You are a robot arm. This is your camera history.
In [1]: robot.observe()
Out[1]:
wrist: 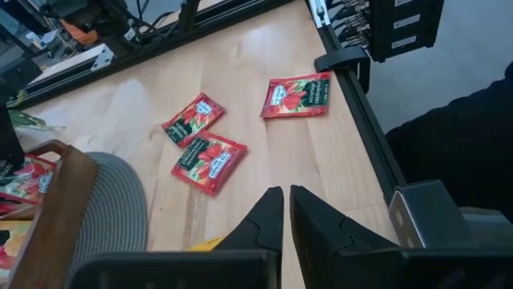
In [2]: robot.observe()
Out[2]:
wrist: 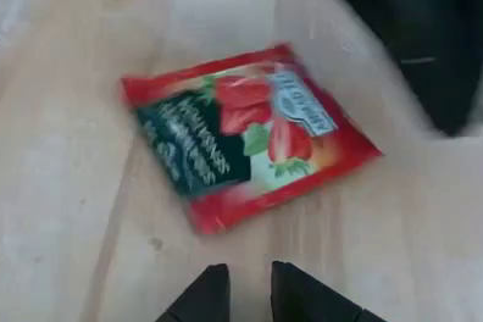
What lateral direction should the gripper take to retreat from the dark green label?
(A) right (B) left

A

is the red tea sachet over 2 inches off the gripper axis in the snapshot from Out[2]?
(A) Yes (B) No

B

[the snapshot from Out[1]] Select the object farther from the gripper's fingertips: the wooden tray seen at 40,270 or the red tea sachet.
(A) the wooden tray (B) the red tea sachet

A

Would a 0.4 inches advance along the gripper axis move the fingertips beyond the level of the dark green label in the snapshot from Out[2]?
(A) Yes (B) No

B

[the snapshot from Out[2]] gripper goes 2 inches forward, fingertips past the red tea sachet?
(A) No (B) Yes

B

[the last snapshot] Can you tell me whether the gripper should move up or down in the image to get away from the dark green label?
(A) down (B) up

A

